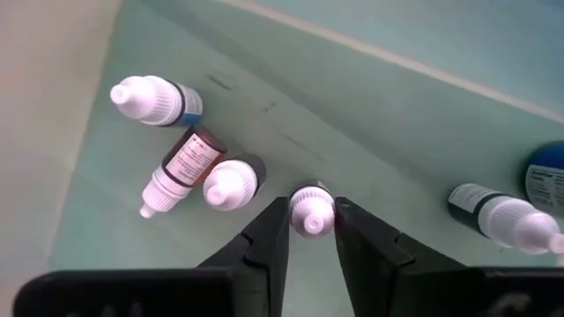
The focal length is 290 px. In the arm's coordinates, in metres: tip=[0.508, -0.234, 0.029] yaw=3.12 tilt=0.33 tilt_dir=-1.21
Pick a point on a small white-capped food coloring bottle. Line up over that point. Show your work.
Small white-capped food coloring bottle: at (310, 209)
Going straight down, the gripper lands at: (311, 207)
Error right in the picture ≈ 0.000 m
Error up in the picture ≈ 0.002 m
Picture right, in the arm's axes = (cos(yaw), sin(yaw)) = (cos(3.12), sin(3.12)) = (-1.000, 0.022)
Picture up, in the arm's axes = (-sin(yaw), cos(yaw)) = (-0.022, -1.000)
Move = error right × picture right + error up × picture up = 0.000 × (-1.000, 0.022) + 0.002 × (-0.022, -1.000) = (0.000, -0.002) m
New position = tip + move = (0.508, -0.234) + (0.000, -0.002) = (0.508, -0.236) m
Length of the move = √(0.000² + (-0.002)²) = 0.002 m
Lined up to begin with (within 0.02 m)? 0.002 < 0.02, so yes
